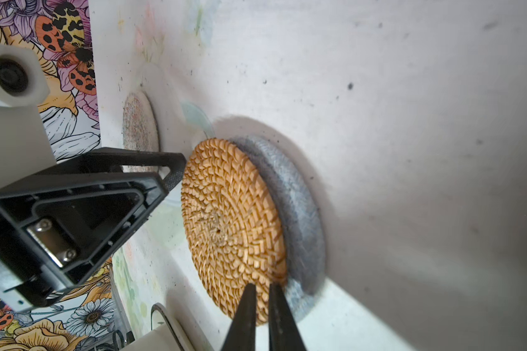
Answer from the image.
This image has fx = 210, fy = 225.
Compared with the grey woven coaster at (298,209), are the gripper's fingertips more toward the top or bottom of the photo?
bottom

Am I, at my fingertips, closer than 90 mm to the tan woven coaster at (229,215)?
yep

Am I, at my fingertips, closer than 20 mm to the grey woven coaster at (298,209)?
nope

